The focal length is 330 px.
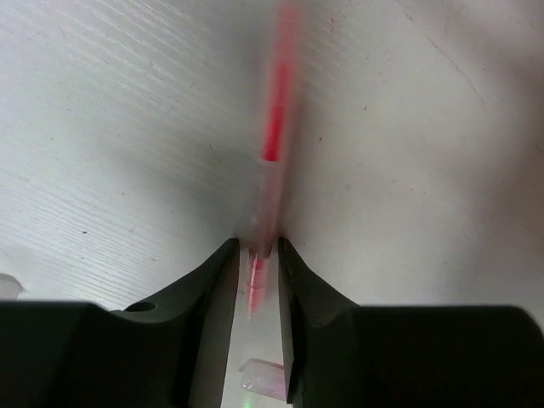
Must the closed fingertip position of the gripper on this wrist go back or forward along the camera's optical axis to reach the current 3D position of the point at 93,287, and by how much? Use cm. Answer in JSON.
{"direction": "forward", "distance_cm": 2.2}

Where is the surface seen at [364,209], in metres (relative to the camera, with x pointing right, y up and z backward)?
(0.037, 0.000, -0.133)

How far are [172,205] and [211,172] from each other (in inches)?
0.93

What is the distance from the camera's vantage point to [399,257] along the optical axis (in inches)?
5.95

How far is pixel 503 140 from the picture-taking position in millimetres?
112

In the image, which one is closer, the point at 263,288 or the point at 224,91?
the point at 224,91

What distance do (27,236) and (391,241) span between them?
0.532 feet

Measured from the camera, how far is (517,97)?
0.337 ft

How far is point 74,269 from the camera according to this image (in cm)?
16.3

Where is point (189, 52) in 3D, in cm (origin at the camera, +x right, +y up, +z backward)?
(-2.4, 4.6, -9.7)

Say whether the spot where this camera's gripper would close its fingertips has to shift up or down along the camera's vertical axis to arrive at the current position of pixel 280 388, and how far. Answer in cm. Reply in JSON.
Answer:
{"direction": "down", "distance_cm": 10.4}

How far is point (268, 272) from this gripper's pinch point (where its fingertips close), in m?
0.017

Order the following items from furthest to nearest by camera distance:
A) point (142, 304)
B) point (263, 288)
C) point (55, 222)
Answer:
1. point (263, 288)
2. point (55, 222)
3. point (142, 304)

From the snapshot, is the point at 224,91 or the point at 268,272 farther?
the point at 268,272

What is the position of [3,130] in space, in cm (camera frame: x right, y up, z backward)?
(-9.4, 2.7, -11.5)

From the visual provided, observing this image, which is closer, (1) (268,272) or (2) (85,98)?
(2) (85,98)

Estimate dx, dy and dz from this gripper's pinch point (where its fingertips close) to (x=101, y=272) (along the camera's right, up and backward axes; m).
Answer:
(-0.078, -0.015, -0.014)

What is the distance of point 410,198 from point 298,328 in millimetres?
89

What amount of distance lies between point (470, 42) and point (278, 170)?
0.229 ft

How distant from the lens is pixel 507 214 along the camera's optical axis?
0.133 metres

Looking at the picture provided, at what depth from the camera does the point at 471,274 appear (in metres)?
0.158

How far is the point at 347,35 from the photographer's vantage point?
0.093 meters

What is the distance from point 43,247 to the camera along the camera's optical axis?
15.3 centimetres

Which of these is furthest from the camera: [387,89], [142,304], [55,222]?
[55,222]

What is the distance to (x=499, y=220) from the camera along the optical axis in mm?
135

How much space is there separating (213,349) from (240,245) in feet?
0.196

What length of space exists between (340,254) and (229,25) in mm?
102
